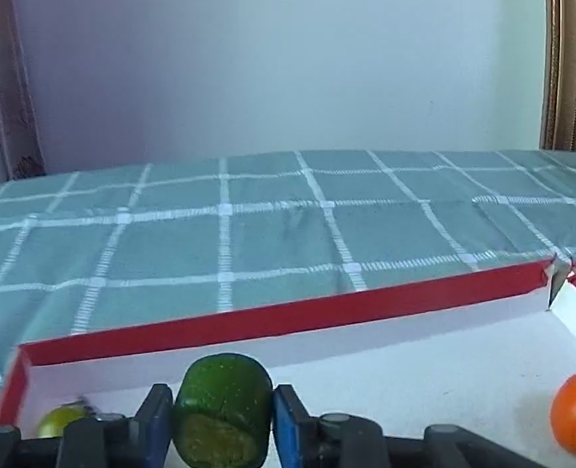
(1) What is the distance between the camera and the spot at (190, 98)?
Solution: About 110.7 centimeters.
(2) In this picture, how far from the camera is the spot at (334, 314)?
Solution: It's roughly 25.4 centimeters from the lens.
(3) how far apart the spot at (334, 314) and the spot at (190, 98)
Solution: About 95.7 centimeters.
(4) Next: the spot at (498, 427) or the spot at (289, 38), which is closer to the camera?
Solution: The nearer one is the spot at (498, 427).
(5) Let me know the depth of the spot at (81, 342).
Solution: That's 22.3 centimeters.
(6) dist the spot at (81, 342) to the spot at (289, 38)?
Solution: Just about 93.6 centimeters.
